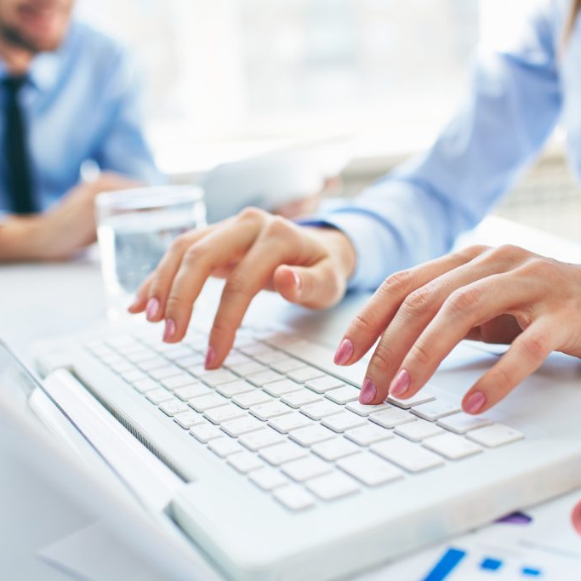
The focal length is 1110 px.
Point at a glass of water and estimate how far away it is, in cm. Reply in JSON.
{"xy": [140, 234], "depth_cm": 85.8}
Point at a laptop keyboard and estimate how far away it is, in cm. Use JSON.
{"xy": [293, 415], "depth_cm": 50.4}
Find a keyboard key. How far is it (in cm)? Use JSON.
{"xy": [407, 455], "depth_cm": 45.5}
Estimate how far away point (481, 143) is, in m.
0.94
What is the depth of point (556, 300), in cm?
53.7
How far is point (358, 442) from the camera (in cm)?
47.0
